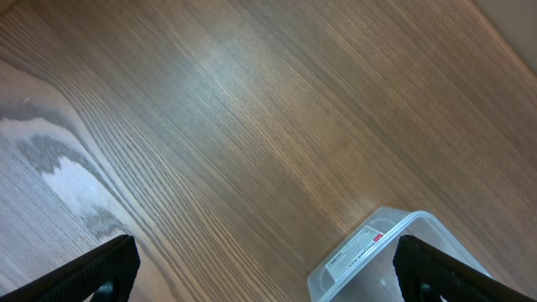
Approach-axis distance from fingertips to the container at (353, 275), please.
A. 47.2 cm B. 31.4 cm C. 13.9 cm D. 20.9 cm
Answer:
C.
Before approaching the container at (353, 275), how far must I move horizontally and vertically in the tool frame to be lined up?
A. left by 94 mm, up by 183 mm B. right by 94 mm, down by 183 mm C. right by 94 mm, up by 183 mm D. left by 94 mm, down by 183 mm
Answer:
B.
